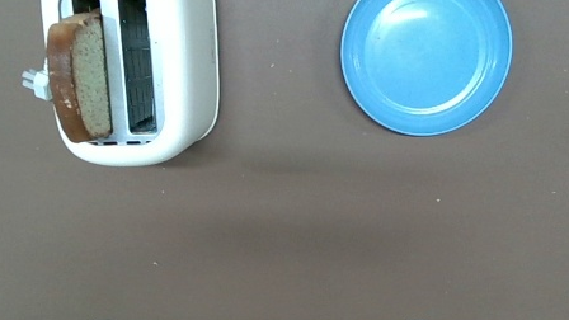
Question: Tell me: the bread slice @ x=76, y=51 or the blue plate, which is nearer the camera? Format: JSON
Answer: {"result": "bread slice"}

Question: Check the length of the bread slice @ x=76, y=51. Give it in metres. Format: JSON
Answer: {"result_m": 0.102}

